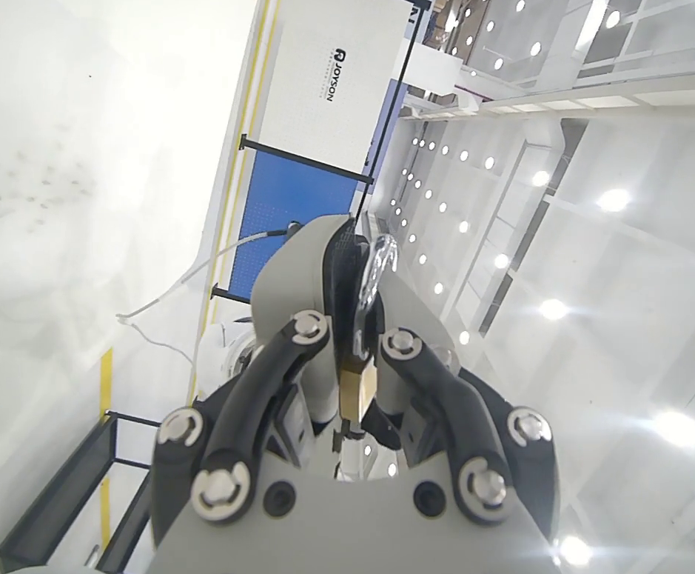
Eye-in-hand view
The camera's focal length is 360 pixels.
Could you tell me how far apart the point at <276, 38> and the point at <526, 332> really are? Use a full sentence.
The 3D distance between the point at <276, 38> and the point at <526, 332> comes to 6.46 m.
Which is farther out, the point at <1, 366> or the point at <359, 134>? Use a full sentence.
Depth comparison of the point at <1, 366> and the point at <359, 134>: the farther is the point at <359, 134>.
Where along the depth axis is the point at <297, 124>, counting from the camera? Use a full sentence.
The z-distance from the camera to the point at <297, 124> is 2.89 m.
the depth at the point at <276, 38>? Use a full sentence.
From the lens, the point at <276, 38> is about 2.61 m away.
